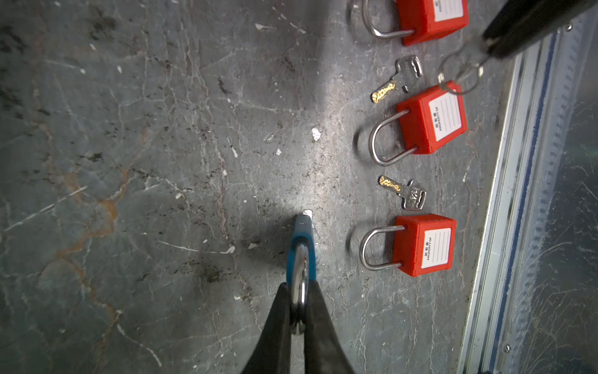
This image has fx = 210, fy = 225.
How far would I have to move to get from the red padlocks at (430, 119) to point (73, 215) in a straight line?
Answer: approx 8.1 inches
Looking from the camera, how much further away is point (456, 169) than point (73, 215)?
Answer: Just about 3.9 inches.
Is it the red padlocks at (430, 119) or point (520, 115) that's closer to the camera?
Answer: That would be the red padlocks at (430, 119).
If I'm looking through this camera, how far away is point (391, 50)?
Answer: Roughly 6.0 inches from the viewpoint.
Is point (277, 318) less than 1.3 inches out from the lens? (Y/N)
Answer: N
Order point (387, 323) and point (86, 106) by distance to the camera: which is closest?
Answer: Point (86, 106) is closer to the camera.
